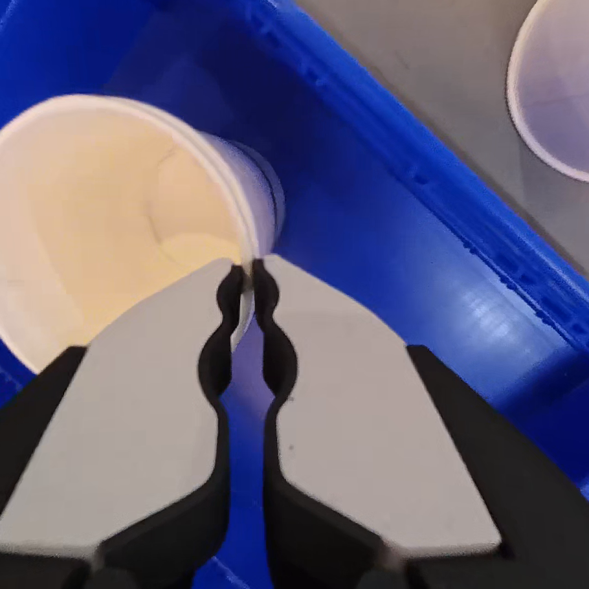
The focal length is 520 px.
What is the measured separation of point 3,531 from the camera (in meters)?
0.061

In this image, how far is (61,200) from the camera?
16.3cm

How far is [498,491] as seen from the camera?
0.072 meters

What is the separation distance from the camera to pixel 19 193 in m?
0.150

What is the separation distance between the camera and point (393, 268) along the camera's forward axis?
0.254m

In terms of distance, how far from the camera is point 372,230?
0.250m

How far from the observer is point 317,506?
0.067m

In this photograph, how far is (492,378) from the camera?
10.38 inches

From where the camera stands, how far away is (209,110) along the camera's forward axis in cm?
24.4
